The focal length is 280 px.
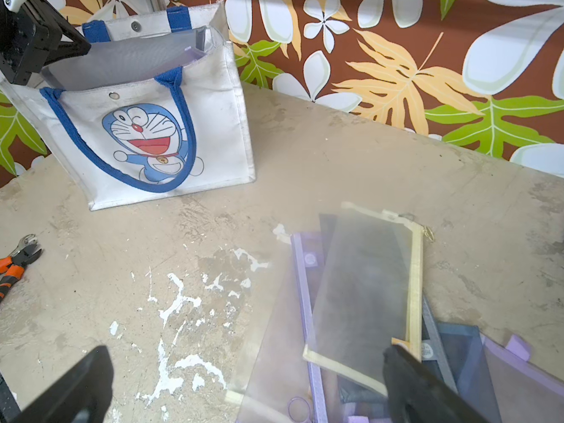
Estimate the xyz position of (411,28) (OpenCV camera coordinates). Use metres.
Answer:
(0.212, -0.286, 0.497)

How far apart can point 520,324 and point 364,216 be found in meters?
0.207

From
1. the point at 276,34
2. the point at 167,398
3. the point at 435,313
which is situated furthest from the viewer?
the point at 276,34

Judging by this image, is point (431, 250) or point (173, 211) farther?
point (173, 211)

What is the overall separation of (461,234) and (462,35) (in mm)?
287

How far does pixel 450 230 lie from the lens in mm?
460

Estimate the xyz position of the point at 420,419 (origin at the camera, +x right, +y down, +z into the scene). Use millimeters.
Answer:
(37, 53, 85)

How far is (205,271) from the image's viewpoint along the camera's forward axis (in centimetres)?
42.1

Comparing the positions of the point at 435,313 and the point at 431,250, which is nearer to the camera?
the point at 435,313

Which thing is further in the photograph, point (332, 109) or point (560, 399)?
point (332, 109)

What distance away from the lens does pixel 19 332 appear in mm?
369

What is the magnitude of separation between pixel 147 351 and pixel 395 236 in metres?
0.366

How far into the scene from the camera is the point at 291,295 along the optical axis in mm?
398

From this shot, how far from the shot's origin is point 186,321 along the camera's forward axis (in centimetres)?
37.9

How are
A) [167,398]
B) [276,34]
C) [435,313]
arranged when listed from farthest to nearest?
[276,34] → [435,313] → [167,398]

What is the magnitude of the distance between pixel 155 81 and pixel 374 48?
415mm

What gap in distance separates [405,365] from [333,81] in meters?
0.625

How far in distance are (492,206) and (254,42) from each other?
566 mm

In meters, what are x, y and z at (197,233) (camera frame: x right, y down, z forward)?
(-0.142, 0.034, 0.460)

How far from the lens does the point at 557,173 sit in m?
0.535

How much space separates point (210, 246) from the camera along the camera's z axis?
446 millimetres

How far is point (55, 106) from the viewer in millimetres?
317

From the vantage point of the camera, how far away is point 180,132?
16.31 inches
